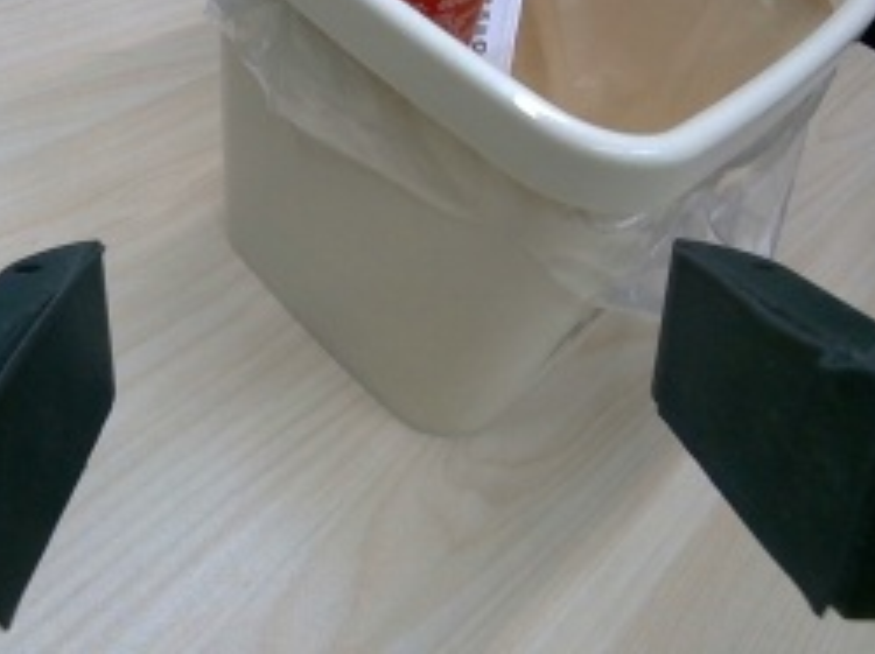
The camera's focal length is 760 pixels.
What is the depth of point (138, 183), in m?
0.331
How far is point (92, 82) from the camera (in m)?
0.369
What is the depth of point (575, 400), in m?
0.292
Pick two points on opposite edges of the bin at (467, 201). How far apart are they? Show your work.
Physical size ~ 17.8 cm
Edge pixels: (222, 124), (803, 124)
Size in the image = 803 - 222 = 581 px
